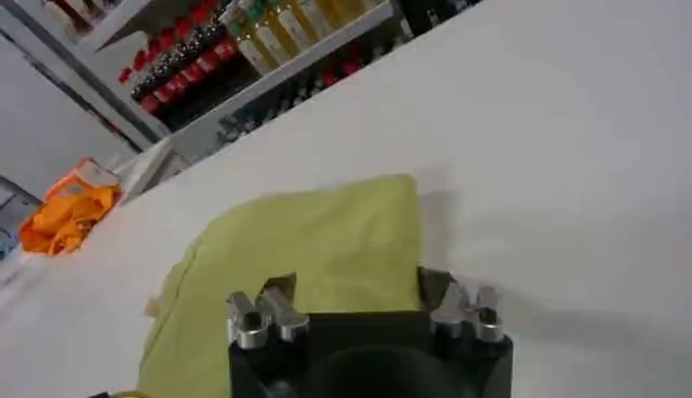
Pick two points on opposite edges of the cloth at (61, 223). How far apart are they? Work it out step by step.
Physical span ≈ 20.1 cm
Edge pixels: (34, 251), (98, 187)
Span in pixels = √((98 − 34)² + (251 − 187)²) = 91 px
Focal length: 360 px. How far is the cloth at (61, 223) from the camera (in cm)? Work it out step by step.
Depth = focal length × physical span / span in pixels = 360 × 20.1 / 91 = 79.5 cm
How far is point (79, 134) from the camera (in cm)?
200.1
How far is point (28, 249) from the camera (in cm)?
80.4
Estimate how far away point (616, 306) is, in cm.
16.1
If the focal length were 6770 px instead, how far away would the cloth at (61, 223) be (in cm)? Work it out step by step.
Depth = focal length × physical span / span in pixels = 6770 × 20.1 / 91 = 1495.4 cm
